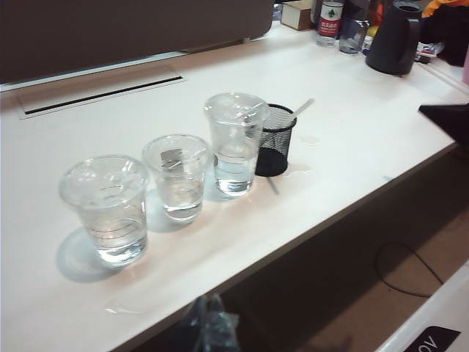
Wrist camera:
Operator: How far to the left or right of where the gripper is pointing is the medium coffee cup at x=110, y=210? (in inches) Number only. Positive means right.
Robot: -5.2
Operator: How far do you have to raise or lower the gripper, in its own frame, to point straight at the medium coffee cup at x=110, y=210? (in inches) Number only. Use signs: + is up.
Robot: -4.9
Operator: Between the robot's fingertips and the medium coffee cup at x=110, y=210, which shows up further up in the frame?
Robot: the medium coffee cup at x=110, y=210
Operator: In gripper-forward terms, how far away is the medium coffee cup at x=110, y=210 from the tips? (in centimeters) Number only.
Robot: 22.8
